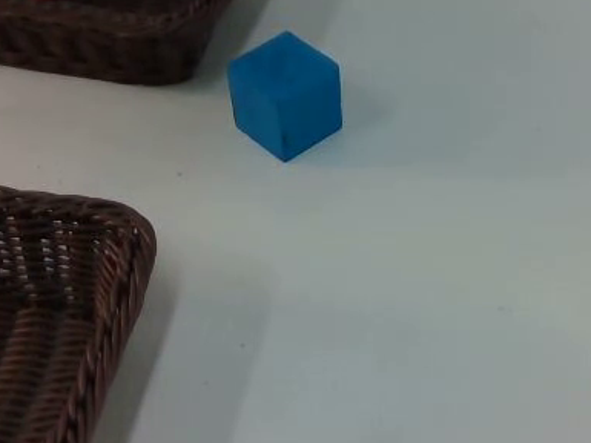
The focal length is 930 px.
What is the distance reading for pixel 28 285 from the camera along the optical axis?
0.49 metres

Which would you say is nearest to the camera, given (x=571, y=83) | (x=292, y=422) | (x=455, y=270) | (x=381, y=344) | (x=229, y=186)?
(x=292, y=422)

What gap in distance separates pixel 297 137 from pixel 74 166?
0.14 meters

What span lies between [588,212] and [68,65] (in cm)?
34.8

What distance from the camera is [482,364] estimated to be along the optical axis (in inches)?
18.18

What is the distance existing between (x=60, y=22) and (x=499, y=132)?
0.28 m

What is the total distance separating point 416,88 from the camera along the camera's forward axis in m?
0.62

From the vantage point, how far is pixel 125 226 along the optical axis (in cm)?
45.7

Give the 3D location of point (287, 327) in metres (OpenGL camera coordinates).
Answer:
(-0.004, -0.055, -0.488)

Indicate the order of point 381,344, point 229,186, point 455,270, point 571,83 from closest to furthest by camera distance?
point 381,344, point 455,270, point 229,186, point 571,83

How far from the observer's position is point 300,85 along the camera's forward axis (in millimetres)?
552

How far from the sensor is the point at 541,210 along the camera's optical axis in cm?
53.5

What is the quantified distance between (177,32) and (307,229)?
0.15 meters

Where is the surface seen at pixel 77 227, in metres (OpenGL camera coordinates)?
(-0.106, -0.003, -0.470)

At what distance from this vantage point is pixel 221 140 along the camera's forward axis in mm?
597

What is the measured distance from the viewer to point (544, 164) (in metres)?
0.56

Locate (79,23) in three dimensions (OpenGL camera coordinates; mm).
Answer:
(-128, 118, -585)

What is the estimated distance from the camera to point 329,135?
592mm

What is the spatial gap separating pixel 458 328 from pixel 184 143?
0.22 metres

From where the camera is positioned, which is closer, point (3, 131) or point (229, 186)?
point (229, 186)

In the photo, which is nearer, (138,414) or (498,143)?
(138,414)
